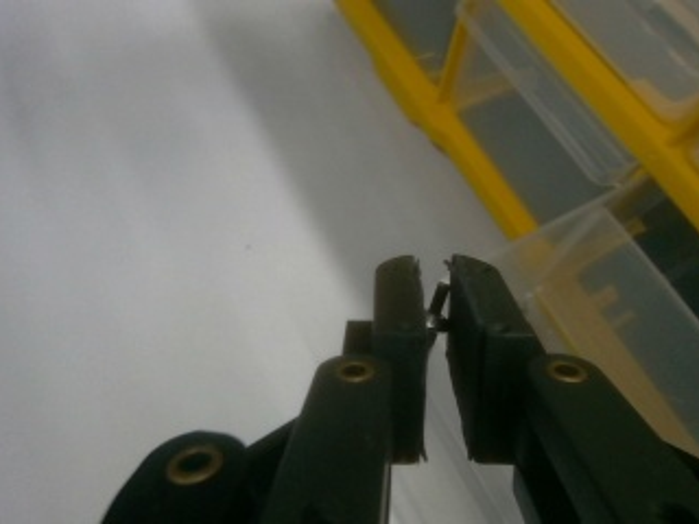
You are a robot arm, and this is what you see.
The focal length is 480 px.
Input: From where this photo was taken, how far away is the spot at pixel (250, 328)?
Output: 24.4 cm.
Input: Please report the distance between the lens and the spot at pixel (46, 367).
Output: 23.2 cm.
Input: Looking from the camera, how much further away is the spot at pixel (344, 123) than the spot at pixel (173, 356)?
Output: 6.7 cm.
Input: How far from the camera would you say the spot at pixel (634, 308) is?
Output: 17.3 cm.
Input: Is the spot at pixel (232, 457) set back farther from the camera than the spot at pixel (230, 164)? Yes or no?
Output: No.
